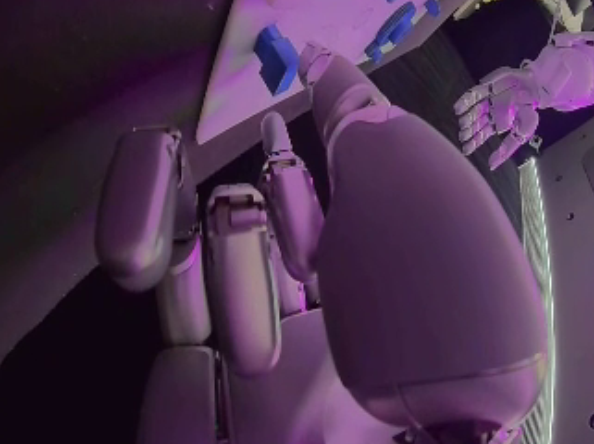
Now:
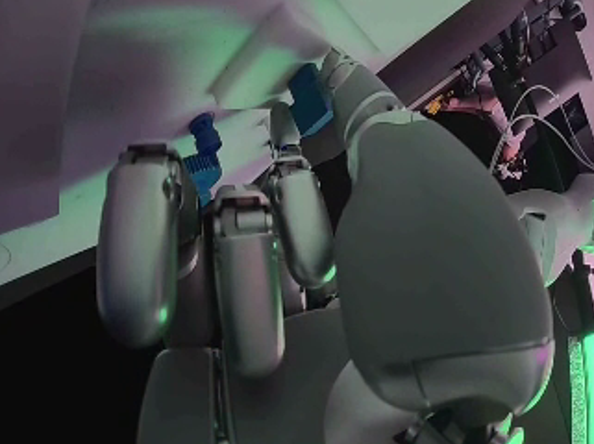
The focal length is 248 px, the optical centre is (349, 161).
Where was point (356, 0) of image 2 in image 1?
out of view
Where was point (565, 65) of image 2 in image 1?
out of view
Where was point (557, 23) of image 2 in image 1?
out of view
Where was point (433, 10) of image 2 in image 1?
out of view
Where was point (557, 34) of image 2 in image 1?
out of view
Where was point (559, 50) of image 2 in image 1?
out of view
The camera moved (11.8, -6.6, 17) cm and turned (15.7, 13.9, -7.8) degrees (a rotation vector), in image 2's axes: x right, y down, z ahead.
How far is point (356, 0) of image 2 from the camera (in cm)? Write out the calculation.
Same point in image 1: out of view, so can't triangulate
Depth by eye ≈ 10.1 cm
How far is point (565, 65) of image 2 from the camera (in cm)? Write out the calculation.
Same point in image 1: out of view, so can't triangulate
Depth by eye ≈ 99.8 cm
